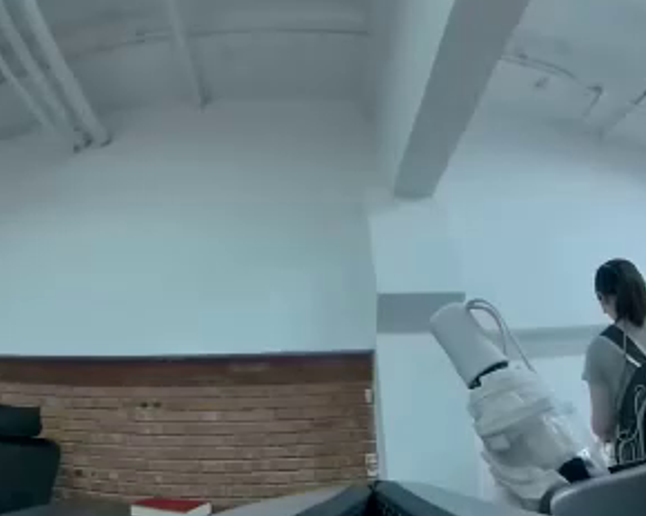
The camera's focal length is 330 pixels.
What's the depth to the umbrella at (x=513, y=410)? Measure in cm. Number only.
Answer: 16.2
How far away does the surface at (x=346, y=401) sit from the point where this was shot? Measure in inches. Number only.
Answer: 61.4
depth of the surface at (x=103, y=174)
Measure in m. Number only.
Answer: 2.029
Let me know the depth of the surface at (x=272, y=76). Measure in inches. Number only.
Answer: 85.8
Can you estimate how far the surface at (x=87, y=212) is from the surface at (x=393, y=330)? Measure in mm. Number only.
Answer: 1893
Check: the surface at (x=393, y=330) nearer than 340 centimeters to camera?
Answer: Yes.
